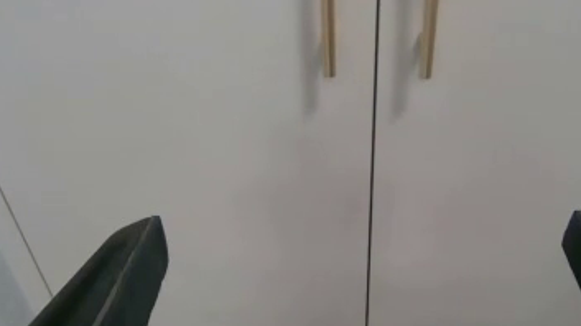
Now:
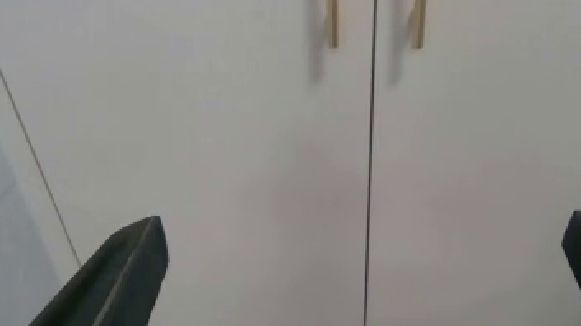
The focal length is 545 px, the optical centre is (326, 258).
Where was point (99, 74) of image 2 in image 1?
[67, 104]
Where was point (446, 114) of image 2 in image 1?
[457, 147]
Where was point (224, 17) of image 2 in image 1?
[206, 41]
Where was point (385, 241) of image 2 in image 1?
[388, 280]
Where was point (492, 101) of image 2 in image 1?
[509, 133]
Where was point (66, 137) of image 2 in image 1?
[34, 171]
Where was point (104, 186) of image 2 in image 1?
[78, 223]
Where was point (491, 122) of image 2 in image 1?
[506, 156]
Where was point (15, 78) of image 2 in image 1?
out of view
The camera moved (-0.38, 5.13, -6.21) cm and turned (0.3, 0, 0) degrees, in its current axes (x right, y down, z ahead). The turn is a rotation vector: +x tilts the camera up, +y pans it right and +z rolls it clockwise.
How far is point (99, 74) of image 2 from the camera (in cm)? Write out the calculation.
Same point in image 1: (67, 104)
Lens distortion: small
With the camera's turn undone = (67, 104) rotated by (-0.3, 0, 0) degrees = (67, 107)
Shift in y = 107 − 74 = 33 px
Pixels from centre = 107 − 258 = -151 px
Depth = (focal length × move down − pixels from centre × move ahead) / shift = (545 × 5.13 − (-151) × (-6.21)) / 33 = (2795.85 − 937.71) / 33 = 1858.14 / 33 = 56.3 cm
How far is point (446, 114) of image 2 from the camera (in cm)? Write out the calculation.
Same point in image 1: (457, 147)
Lens distortion: small
With the camera's turn undone = (457, 147) rotated by (-0.3, 0, 0) degrees = (457, 150)
Shift in y = 150 − 114 = 36 px
Pixels from centre = 150 − 258 = -108 px
Depth = (focal length × move down − pixels from centre × move ahead) / shift = (545 × 5.13 − (-108) × (-6.21)) / 36 = (2795.85 − 670.68) / 36 = 2125.17 / 36 = 59.0 cm
